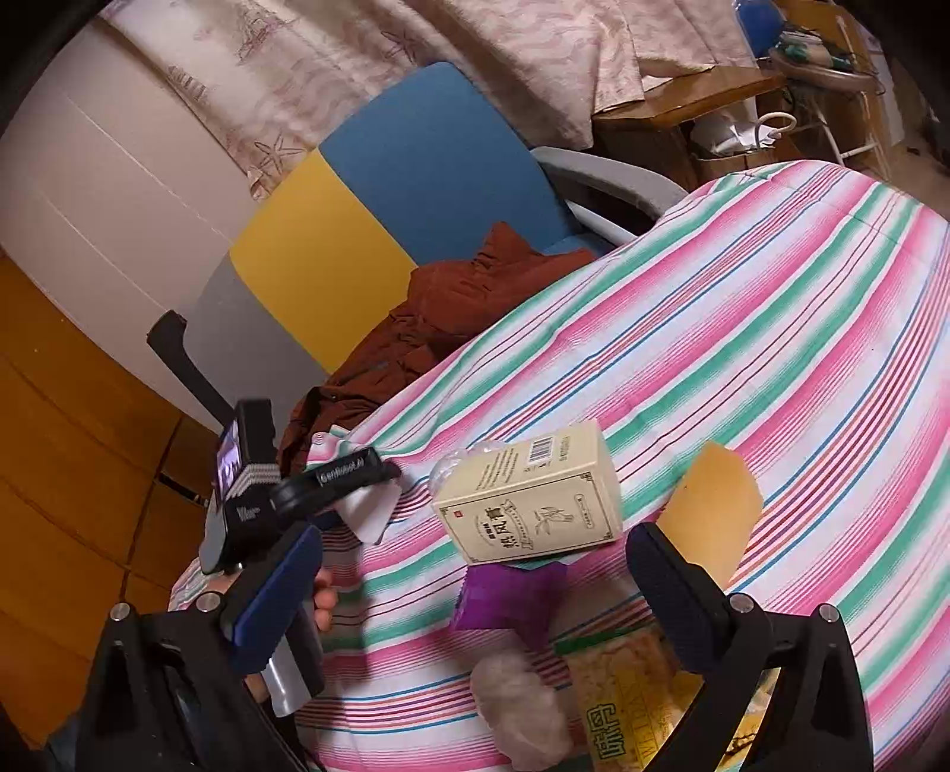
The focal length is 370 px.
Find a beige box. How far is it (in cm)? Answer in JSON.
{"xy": [545, 494], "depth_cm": 17.6}
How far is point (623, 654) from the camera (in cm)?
14.0
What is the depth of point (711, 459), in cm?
13.8
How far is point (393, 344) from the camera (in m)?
0.696
